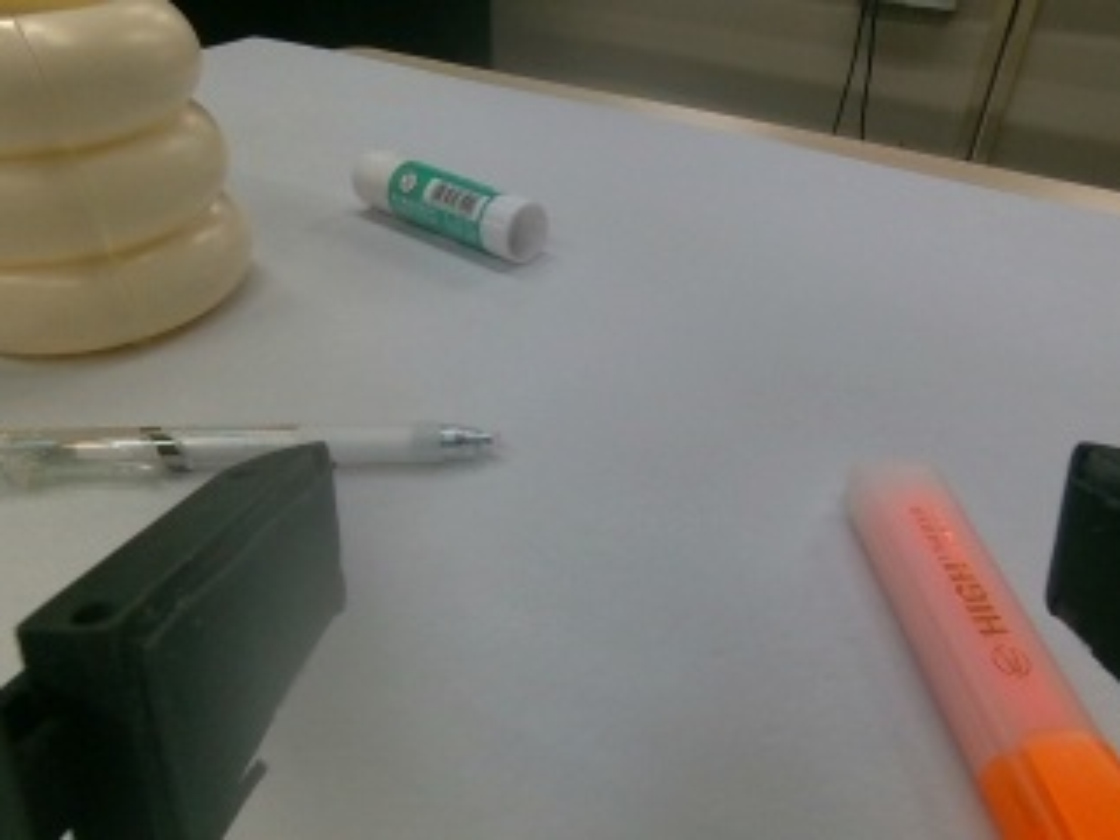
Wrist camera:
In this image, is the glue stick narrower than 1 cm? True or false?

False.

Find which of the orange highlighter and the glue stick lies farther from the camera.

The glue stick, by depth.

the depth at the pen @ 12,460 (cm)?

It's roughly 19.9 cm from the lens.

